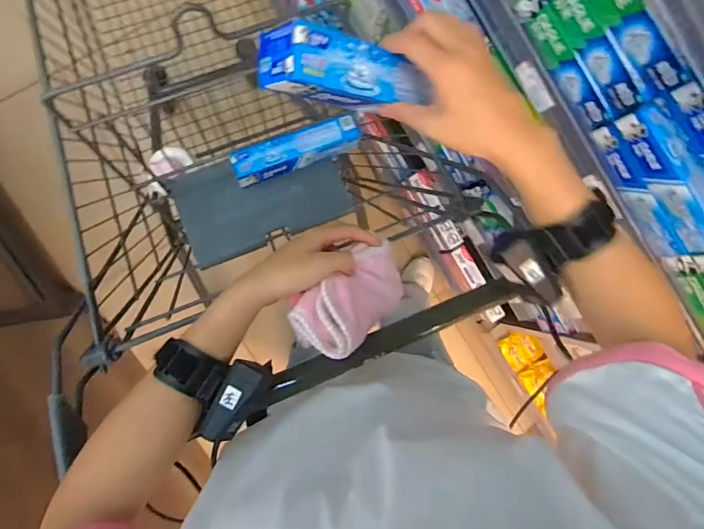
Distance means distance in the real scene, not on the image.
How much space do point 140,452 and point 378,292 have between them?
9.95 inches

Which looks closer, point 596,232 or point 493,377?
point 596,232

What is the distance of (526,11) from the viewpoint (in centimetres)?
57.6

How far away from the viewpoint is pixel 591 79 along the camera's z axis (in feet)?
1.820

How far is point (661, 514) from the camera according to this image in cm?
21.5

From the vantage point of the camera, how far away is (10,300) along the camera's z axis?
0.905 meters

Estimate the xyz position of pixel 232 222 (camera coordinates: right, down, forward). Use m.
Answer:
(-0.193, -0.068, 0.684)

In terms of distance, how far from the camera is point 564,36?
0.552 metres

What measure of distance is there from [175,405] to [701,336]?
0.729 meters

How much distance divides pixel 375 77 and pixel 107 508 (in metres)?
0.388

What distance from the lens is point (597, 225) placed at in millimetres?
324

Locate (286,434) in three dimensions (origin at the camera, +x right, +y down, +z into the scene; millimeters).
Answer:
(-56, 143, 359)

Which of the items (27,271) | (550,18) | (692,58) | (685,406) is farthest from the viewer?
(27,271)

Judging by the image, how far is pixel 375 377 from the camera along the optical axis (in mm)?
469

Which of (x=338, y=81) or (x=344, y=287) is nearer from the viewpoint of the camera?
(x=338, y=81)

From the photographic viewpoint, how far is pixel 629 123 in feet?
1.750

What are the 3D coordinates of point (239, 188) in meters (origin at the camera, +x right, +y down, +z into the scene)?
(-0.181, -0.121, 0.684)

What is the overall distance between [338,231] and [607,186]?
1.438 ft

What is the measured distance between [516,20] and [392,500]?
2.057 feet

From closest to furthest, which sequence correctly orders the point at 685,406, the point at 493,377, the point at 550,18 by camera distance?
the point at 685,406, the point at 550,18, the point at 493,377

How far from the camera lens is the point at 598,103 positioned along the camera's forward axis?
564 mm

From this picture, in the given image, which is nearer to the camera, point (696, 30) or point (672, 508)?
point (672, 508)

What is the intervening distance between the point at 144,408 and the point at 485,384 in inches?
50.48
